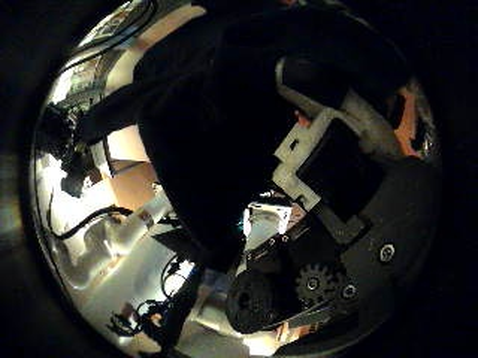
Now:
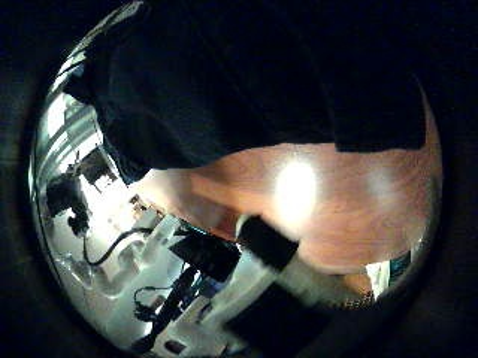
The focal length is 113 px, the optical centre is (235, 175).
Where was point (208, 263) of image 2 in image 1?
[203, 253]
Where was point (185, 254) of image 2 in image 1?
[174, 244]
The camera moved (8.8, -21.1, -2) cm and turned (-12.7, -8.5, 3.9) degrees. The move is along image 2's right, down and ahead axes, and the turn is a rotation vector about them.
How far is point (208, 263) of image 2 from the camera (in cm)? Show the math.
Same point in image 1: (203, 253)
Lens distortion: too large to triangulate
Depth by eye: about 45.0 cm
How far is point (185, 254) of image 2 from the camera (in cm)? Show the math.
Same point in image 1: (174, 244)
Lens distortion: too large to triangulate
Depth by eye: about 48.7 cm
